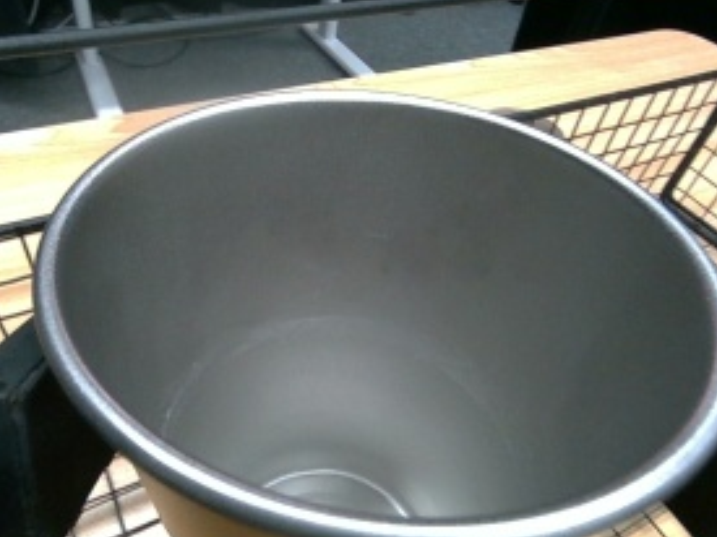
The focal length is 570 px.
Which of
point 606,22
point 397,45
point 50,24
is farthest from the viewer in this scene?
point 397,45

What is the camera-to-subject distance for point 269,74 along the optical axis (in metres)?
1.613

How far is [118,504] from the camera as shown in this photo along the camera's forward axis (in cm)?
15.7

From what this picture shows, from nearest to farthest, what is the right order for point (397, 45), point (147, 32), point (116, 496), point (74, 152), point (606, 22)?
point (147, 32) → point (116, 496) → point (74, 152) → point (606, 22) → point (397, 45)

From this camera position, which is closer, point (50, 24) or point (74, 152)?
point (74, 152)

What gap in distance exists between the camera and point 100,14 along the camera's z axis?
167.9 cm

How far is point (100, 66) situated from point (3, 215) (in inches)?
57.52

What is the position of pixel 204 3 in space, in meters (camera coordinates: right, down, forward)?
(-0.508, -0.872, 1.821)

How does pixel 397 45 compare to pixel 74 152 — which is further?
pixel 397 45

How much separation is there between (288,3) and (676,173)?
6.113 ft

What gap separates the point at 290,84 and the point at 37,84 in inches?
27.19

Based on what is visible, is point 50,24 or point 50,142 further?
point 50,24

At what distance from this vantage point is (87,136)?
0.279m

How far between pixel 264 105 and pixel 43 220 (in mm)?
77

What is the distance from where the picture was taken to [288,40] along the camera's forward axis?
178.5 cm

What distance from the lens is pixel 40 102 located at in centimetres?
139.2

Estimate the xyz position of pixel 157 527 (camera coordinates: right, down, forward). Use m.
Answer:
(-0.057, 0.074, 0.154)

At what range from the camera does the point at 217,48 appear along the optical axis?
1.682 metres

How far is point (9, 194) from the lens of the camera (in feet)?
0.790

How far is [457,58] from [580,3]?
1.952ft

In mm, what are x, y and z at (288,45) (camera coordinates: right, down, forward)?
(-223, -696, 1756)

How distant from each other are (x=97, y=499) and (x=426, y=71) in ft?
1.063

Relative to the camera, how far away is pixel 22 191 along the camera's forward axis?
243mm
